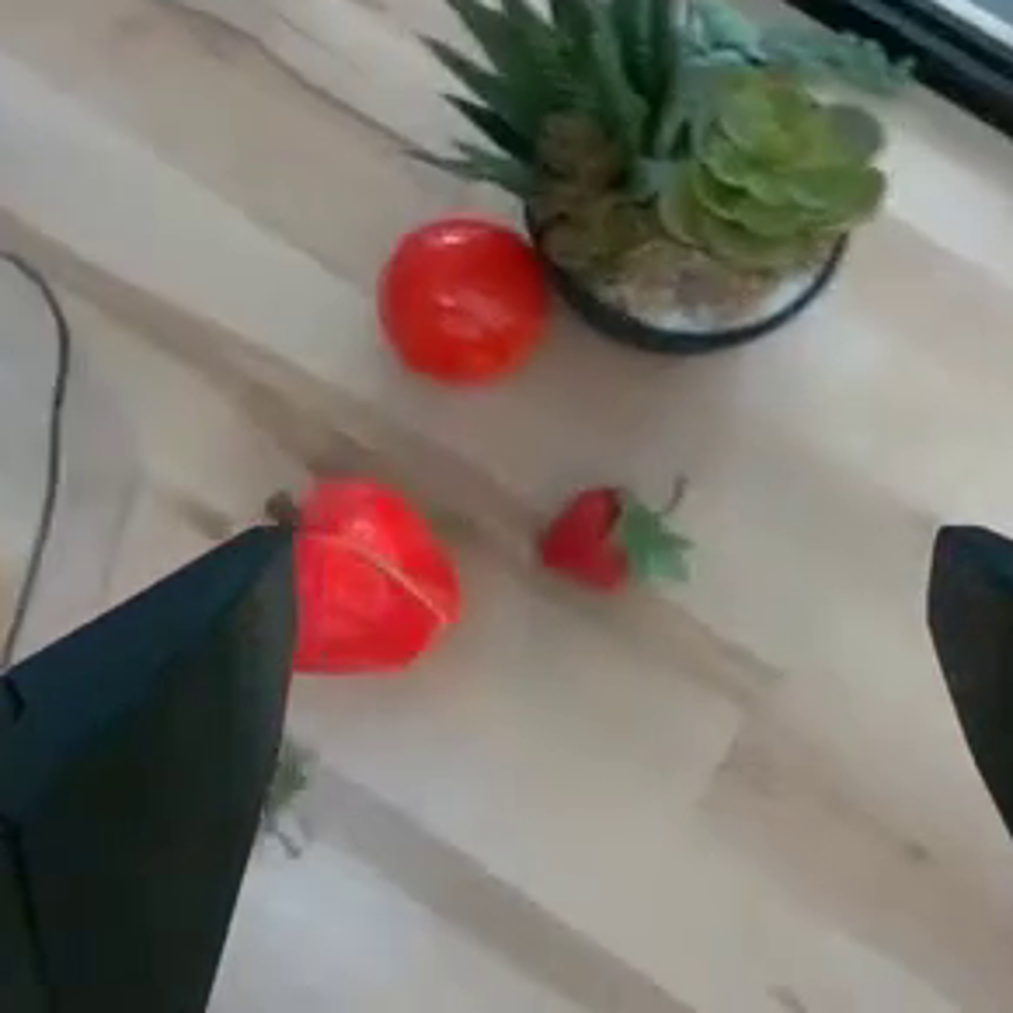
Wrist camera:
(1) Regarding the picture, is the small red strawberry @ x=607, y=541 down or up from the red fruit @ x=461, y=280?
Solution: Down
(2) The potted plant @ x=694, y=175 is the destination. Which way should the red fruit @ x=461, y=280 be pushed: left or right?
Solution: Right
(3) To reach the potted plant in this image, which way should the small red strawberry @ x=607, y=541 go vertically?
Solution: Up
